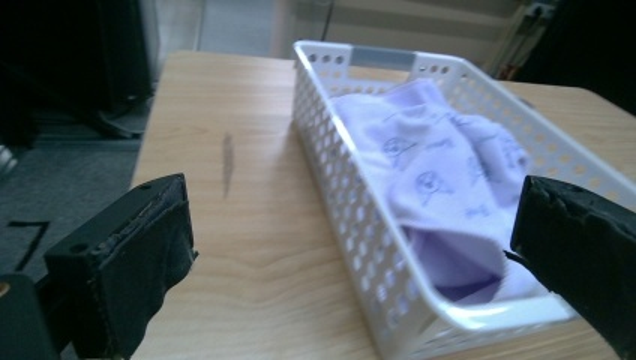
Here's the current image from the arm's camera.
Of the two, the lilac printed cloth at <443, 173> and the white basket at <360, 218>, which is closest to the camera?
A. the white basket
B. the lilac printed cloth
A

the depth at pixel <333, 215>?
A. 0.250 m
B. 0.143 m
A

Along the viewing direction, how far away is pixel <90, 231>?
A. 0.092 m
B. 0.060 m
B

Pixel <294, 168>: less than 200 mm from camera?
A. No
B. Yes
A

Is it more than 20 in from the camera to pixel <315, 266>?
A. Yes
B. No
B

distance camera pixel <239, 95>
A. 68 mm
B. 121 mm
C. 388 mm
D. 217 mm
C

